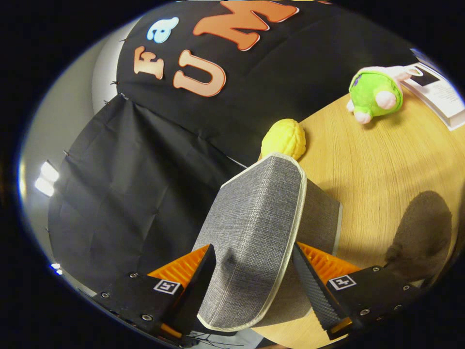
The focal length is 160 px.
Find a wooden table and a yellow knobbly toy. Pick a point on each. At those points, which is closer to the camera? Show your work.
Wooden table: at (388, 160), depth ≈ 20.8 cm
Yellow knobbly toy: at (282, 137), depth ≈ 42.6 cm
Compare the depths: 20.8 < 42.6
Closer: wooden table
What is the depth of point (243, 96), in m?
0.66
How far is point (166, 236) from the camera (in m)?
0.80
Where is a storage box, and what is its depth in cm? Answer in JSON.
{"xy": [320, 213], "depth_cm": 20.9}
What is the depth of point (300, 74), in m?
0.47
